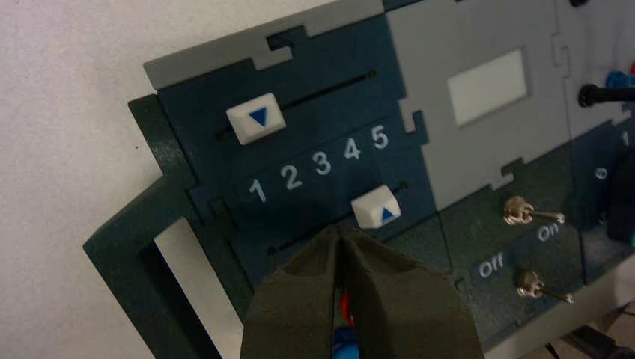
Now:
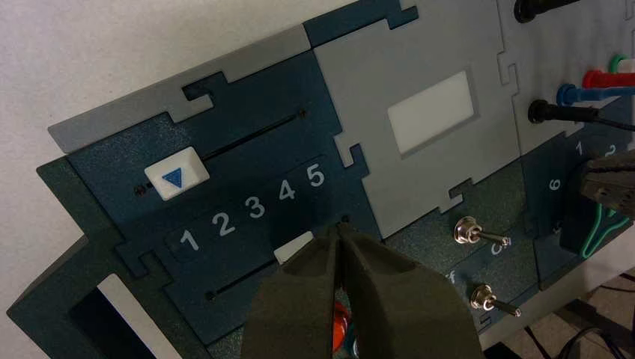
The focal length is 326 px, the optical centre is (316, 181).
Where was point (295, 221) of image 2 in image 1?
[357, 181]
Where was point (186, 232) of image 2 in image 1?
[256, 181]
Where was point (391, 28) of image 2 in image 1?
[457, 1]
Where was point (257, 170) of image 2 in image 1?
[327, 125]
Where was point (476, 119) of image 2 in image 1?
[529, 98]
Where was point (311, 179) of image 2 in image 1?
[375, 140]
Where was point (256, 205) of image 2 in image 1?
[323, 161]
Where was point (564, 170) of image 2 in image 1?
[610, 160]
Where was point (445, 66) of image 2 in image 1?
[503, 43]
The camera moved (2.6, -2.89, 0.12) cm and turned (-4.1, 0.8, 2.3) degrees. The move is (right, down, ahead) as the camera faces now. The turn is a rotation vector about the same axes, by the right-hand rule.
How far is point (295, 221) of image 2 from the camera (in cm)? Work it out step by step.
Same point in image 1: (357, 181)
Lens distortion: small
Without the rotation = (357, 181) rotated by (4.1, -0.8, -2.3) degrees = (352, 156)
Parallax in y = 156 - 221 = -65 px
Pixels from centre = 156 - 181 = -25 px
Depth = (focal length * move down - pixels from centre * move ahead) / parallax = (326 * (-2.89) - (-25) * 0.12) / (-65) = (-942.14 - (-3)) / (-65) = -939.14 / (-65) = 14.4 cm
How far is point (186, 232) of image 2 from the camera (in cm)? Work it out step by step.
Same point in image 1: (256, 181)
Lens distortion: small
Without the rotation = (256, 181) rotated by (4.1, -0.8, -2.3) degrees = (251, 160)
Parallax in y = 160 - 232 = -72 px
Pixels from centre = 160 - 181 = -21 px
Depth = (focal length * move down - pixels from centre * move ahead) / parallax = (326 * (-2.89) - (-21) * 0.12) / (-72) = (-942.14 - (-2.52)) / (-72) = -939.62 / (-72) = 13.1 cm
